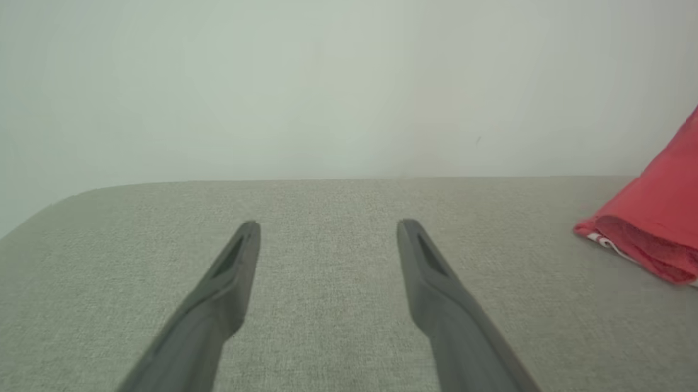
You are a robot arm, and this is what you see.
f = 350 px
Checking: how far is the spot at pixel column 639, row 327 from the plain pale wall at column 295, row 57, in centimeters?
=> about 48.0cm
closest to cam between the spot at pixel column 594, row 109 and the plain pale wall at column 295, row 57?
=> the plain pale wall at column 295, row 57
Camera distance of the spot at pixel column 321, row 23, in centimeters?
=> about 49.1cm
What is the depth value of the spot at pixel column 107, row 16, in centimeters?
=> about 44.9cm
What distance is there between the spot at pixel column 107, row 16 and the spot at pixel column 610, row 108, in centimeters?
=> about 78.2cm
